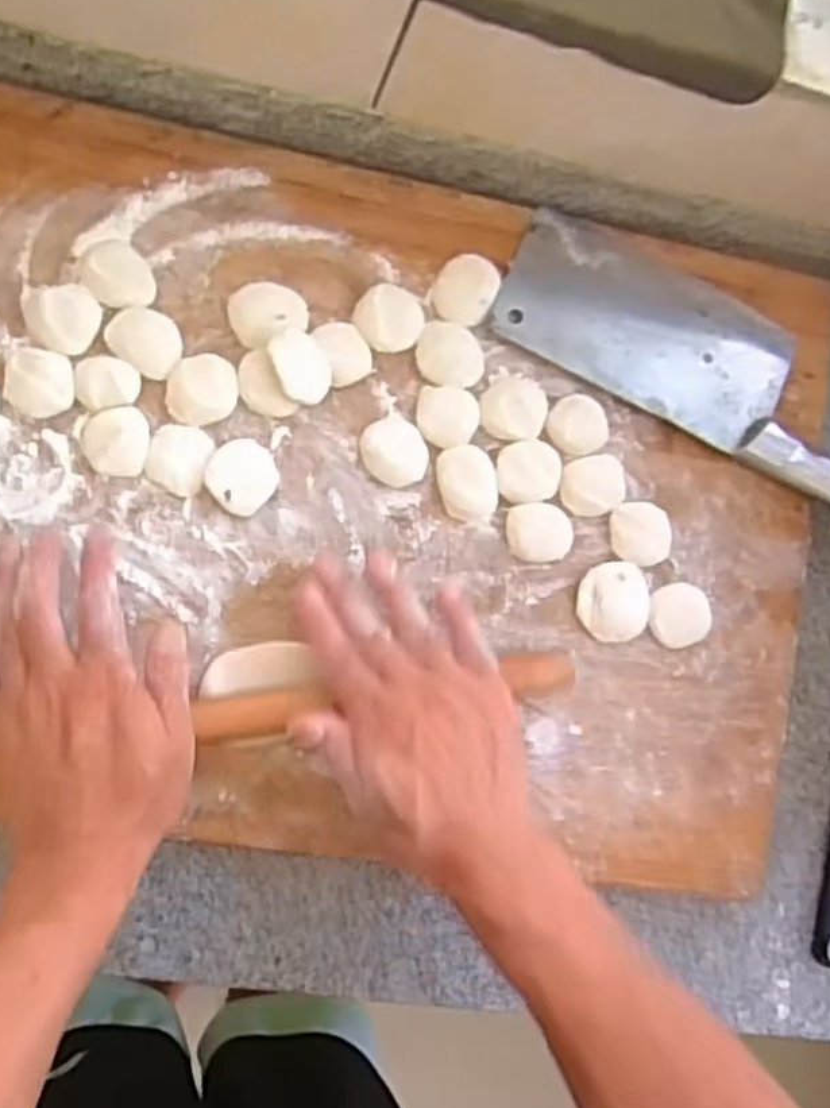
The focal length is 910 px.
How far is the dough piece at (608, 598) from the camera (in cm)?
53.9
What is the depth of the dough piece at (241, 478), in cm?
50.3
